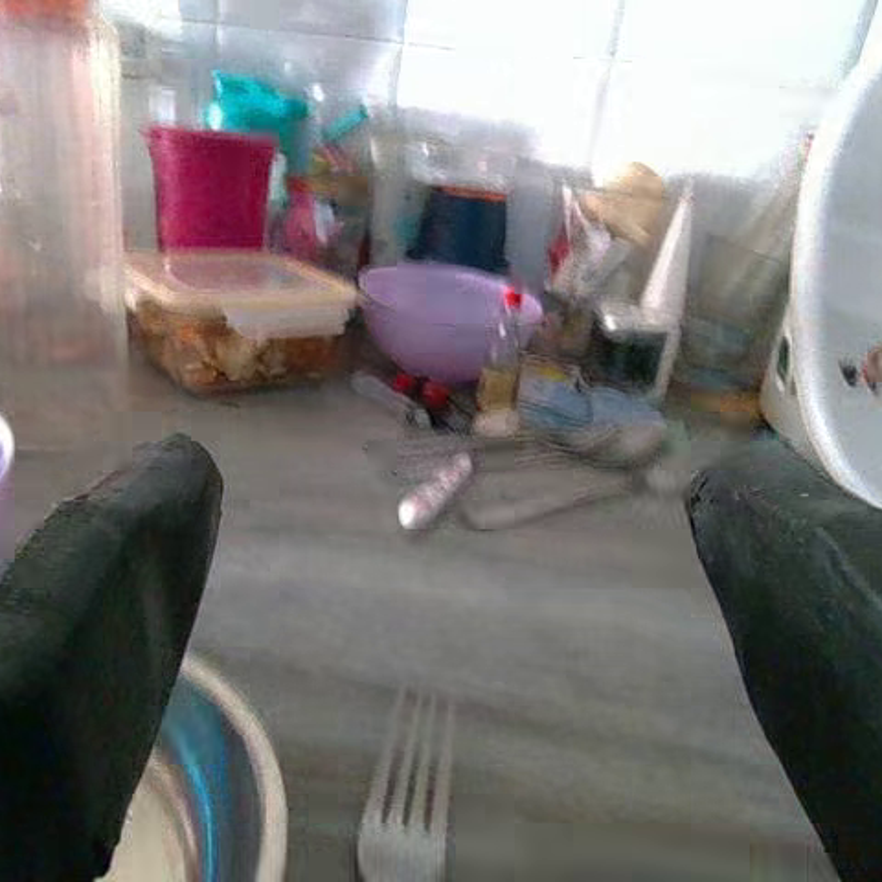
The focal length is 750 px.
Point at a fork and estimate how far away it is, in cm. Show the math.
Location: (408, 791)
Edge pixels: (369, 784), (450, 789)
Span in pixels = √((450 - 369)² + (789 - 784)²) = 81 px
Real span ≈ 2.3 cm
Depth = focal length · real span / span in pixels = 750 · 2.3 / 81 = 21.3 cm
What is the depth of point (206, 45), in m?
0.684
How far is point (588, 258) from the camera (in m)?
0.608
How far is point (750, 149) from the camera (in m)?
0.600
